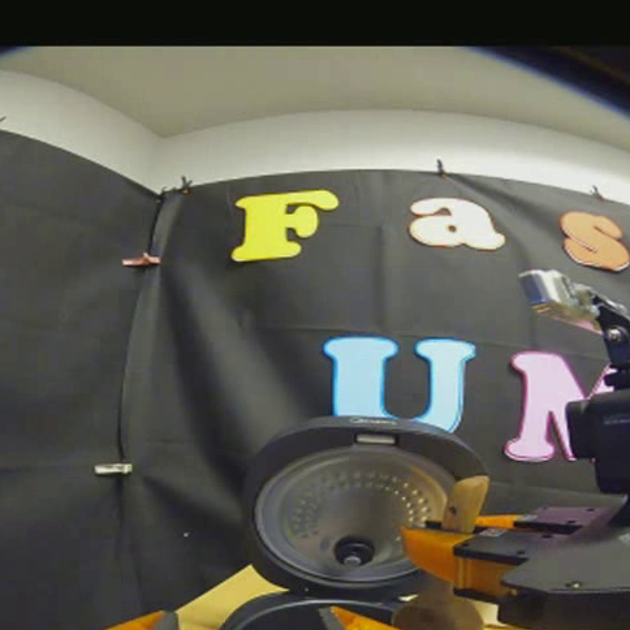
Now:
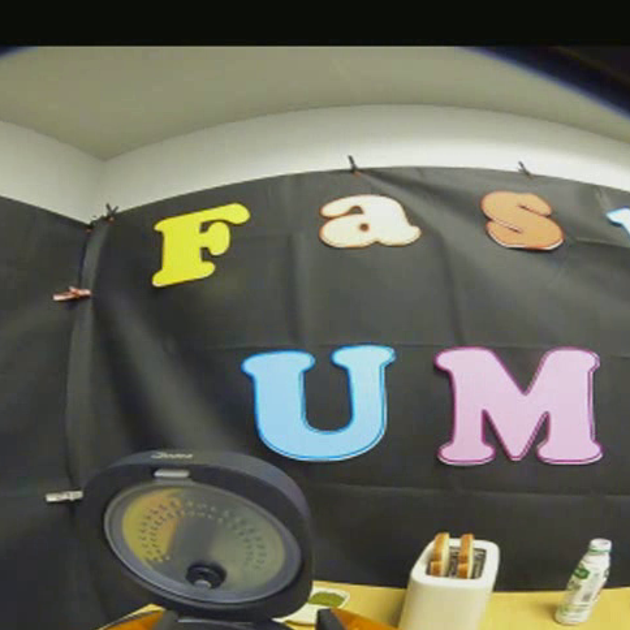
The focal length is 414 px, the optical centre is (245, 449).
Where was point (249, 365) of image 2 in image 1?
[330, 347]
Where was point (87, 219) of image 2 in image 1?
[158, 189]
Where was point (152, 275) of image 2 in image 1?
[232, 249]
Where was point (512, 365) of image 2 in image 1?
[578, 372]
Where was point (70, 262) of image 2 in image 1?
[141, 229]
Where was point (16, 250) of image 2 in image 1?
[85, 209]
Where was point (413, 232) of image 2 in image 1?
[498, 239]
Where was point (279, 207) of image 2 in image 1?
[368, 199]
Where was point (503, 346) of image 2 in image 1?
[572, 354]
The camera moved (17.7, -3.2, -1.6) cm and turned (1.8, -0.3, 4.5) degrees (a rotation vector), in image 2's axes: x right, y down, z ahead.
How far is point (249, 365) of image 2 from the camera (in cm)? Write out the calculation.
In image 1: (330, 347)
Lens distortion: too large to triangulate
Estimated depth ≈ 95.2 cm
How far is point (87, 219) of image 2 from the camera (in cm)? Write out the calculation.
In image 1: (158, 189)
Lens distortion: too large to triangulate
Estimated depth ≈ 122.8 cm
